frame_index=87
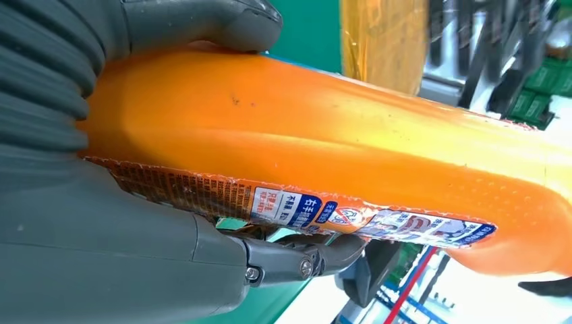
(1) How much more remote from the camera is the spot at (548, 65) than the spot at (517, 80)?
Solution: 1.28 m
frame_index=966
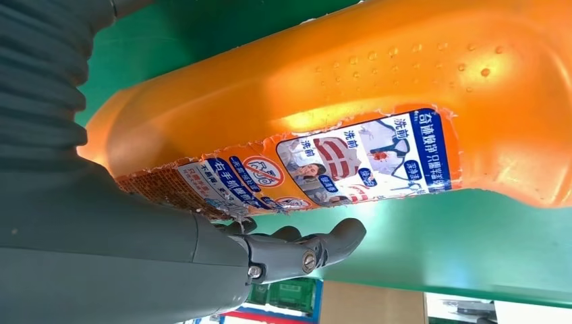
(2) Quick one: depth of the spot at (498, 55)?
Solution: 0.07 m
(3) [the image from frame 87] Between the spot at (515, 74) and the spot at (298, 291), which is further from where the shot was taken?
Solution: the spot at (515, 74)
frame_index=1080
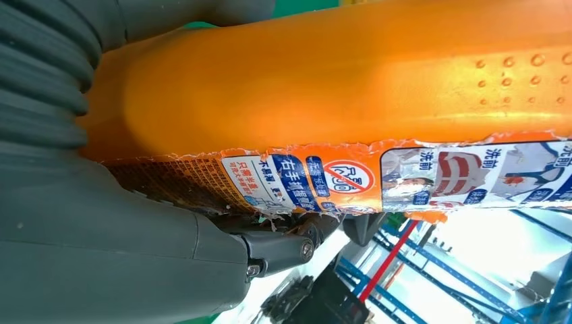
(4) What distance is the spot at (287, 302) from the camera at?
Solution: 0.93 m
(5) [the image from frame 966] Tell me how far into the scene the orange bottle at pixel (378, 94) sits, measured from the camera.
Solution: 0.08 m
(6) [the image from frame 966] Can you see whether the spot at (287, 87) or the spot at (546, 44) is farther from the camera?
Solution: the spot at (287, 87)
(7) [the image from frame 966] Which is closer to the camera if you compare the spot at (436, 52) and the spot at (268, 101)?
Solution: the spot at (436, 52)
